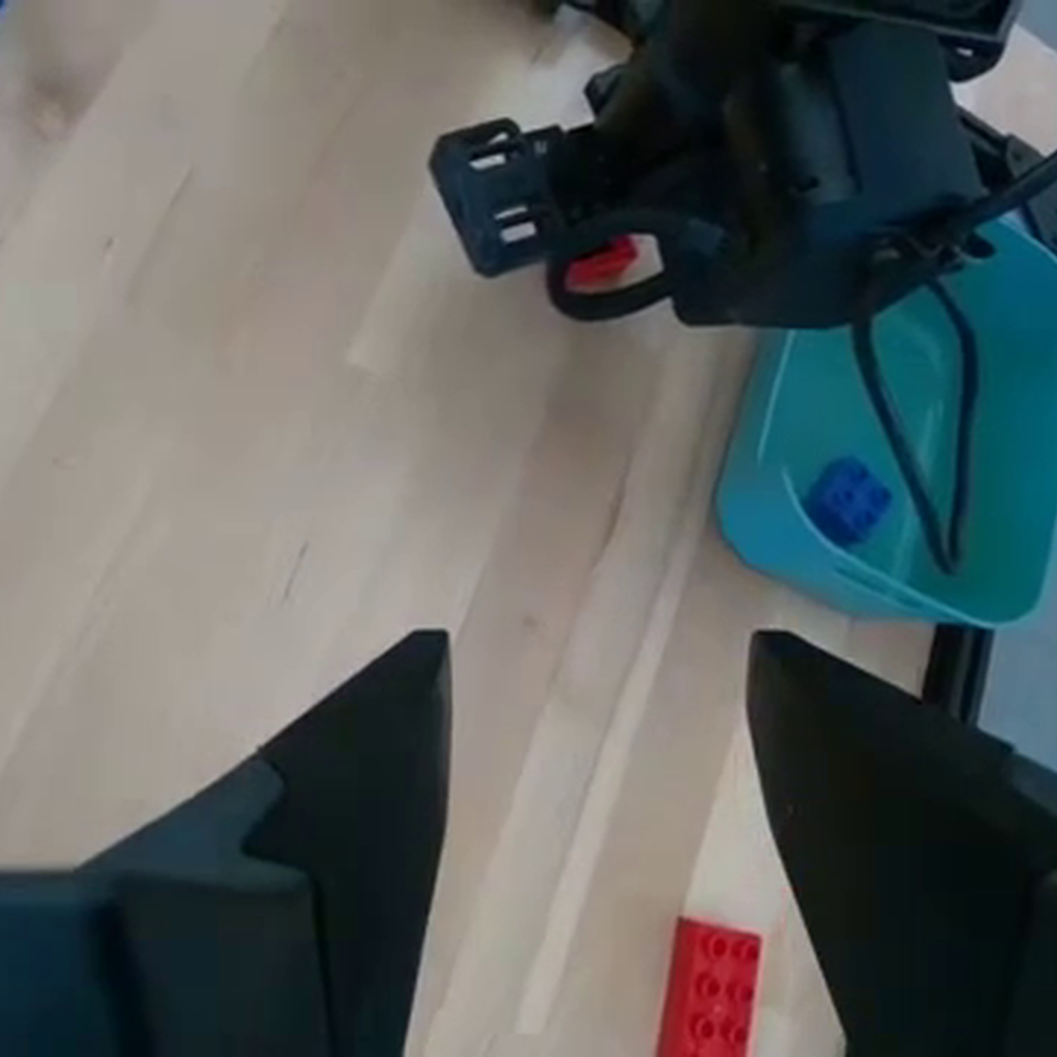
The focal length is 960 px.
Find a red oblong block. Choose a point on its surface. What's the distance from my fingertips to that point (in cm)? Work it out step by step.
Where the fingertips would meet: pixel (584, 689), depth ≈ 10.9 cm
Red oblong block: pixel (714, 985), depth ≈ 40.0 cm
Ahead = object depth − fingertip depth = 40.0 − 10.9 = 29.1 cm
Right of the fingertips ≈ 8.3 cm
Down from the fingertips ≈ 17.5 cm
Straight-line distance = √(ahead² + right² + down²) = √(29.1² + 8.3² + 17.5²) = 35.0 cm
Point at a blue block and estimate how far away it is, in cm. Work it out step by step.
Position in the image: (847, 503)
Opposite edges: (820, 475), (874, 529)
Span in pixels = √((874 − 820)² + (529 − 475)²) = 76 px
Real span ≈ 3.8 cm
Distance from the camera = focal length × real span ÷ span in pixels = 960 × 3.8 ÷ 76 = 48.0 cm
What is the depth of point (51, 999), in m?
0.035
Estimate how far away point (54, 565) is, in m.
0.364
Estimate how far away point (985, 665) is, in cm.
49.0
